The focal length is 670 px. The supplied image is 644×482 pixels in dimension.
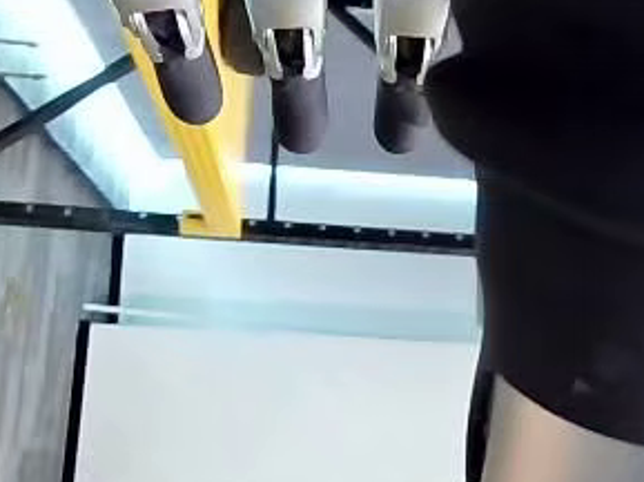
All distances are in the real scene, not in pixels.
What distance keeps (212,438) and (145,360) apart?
1.188ft

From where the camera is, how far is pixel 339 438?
2.37 metres

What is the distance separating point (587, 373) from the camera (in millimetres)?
68

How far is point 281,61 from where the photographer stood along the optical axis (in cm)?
17.7

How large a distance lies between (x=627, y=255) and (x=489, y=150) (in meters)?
0.02

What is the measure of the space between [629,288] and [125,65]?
1.23 metres

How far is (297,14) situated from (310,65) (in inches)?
0.75

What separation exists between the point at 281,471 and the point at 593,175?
2.43 meters

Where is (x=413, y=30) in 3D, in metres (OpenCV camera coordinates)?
(0.019, -0.045, 0.143)

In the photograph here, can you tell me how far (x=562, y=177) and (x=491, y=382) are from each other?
1.37 inches

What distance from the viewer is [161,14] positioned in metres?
0.15

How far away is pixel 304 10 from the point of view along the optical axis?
160 mm

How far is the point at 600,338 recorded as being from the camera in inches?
2.56

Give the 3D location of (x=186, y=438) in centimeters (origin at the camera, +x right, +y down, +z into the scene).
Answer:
(-45.0, 67.2, 240.7)

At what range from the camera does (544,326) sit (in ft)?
0.23

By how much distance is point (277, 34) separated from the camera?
0.17m

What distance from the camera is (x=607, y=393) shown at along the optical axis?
6.8cm

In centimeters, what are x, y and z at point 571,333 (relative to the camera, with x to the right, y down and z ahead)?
(2.6, 1.0, 6.7)
